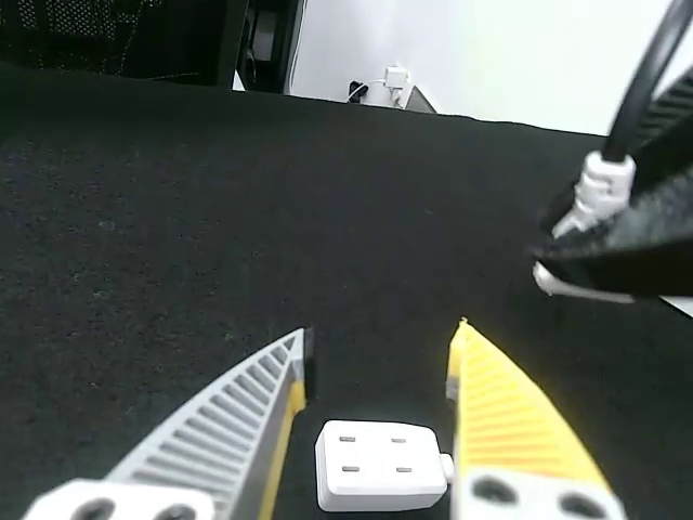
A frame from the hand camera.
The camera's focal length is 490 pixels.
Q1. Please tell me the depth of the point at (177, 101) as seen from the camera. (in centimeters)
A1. The depth is 37.7 cm.

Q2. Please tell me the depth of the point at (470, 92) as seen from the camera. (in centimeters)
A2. The depth is 110.7 cm.

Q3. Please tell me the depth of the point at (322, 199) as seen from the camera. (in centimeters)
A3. The depth is 33.4 cm.

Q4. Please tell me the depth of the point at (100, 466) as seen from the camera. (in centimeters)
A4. The depth is 18.3 cm.

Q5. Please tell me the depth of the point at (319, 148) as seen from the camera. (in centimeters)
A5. The depth is 37.9 cm.

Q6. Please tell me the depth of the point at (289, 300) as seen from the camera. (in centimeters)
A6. The depth is 26.3 cm.

